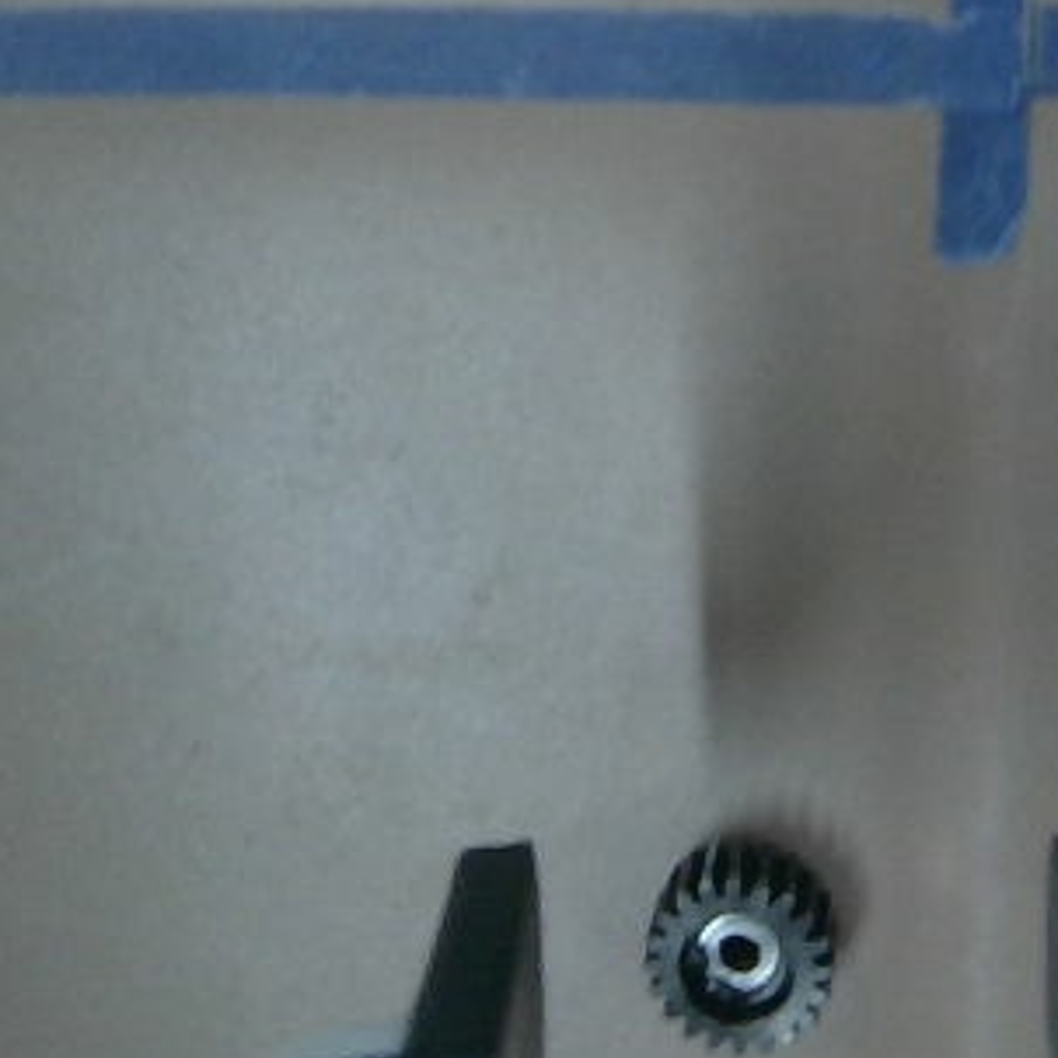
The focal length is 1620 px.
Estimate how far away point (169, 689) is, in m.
0.20
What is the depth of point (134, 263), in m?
0.19
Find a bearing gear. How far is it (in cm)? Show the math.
Pixel: (745, 916)
Opposite edges: (740, 839), (740, 1049)
Size in pixels = 1049 - 839 = 210 px
Physical size ≈ 2.4 cm
Distance = focal length · physical size / size in pixels = 1620 · 2.4 / 210 = 18.5 cm
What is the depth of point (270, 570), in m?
0.20
